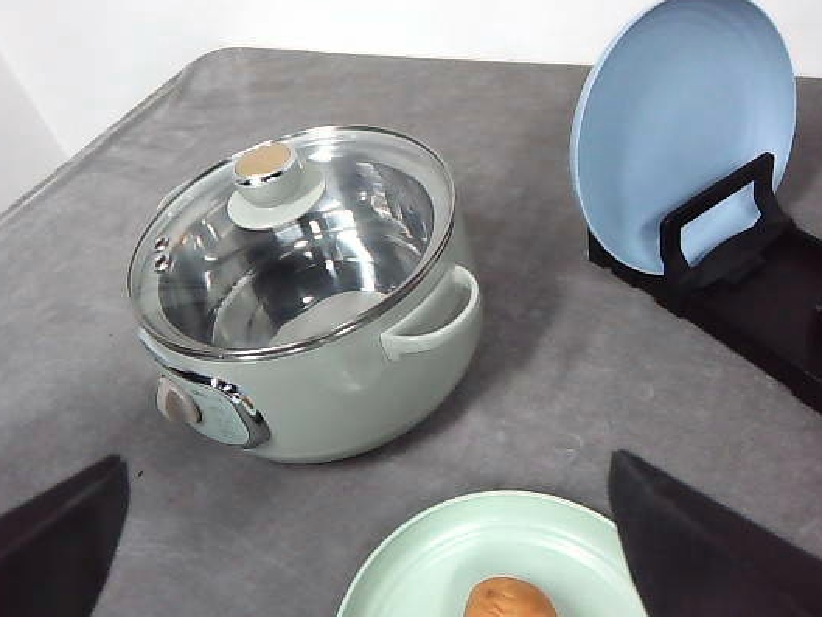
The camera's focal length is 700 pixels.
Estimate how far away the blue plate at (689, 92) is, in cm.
52.9
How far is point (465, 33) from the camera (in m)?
0.863
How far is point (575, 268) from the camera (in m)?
0.589
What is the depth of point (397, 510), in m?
0.476
